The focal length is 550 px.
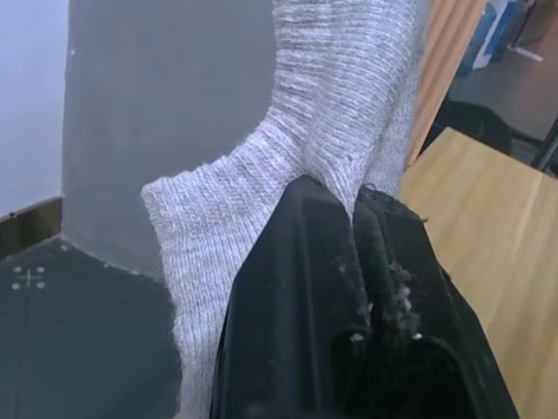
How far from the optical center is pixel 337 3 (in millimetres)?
106

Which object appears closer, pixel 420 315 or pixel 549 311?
pixel 420 315

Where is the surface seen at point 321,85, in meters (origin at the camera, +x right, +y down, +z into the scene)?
(0.008, -0.024, 0.106)

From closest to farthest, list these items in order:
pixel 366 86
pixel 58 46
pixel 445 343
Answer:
pixel 445 343
pixel 366 86
pixel 58 46

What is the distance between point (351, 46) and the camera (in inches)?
4.03

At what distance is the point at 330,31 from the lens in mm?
106

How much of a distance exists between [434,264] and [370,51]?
1.80 inches

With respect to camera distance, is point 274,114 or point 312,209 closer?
point 312,209

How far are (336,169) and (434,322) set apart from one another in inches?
1.40

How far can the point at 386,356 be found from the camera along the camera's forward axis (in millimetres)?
63

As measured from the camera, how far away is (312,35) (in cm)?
10.8

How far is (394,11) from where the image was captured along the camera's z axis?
10.0cm

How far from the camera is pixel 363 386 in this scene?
0.207 feet

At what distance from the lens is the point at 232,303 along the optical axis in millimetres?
68

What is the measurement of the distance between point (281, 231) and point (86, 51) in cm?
90.0

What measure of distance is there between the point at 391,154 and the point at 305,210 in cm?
3.5

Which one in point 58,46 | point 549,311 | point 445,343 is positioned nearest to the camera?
point 445,343

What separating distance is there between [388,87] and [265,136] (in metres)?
0.027

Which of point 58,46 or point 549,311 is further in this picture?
point 58,46

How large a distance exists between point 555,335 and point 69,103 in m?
0.859

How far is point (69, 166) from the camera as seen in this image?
1.032m

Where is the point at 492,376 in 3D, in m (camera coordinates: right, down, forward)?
(0.025, 0.019, 0.064)

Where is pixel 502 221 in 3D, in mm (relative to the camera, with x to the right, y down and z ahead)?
(161, 9, 392)
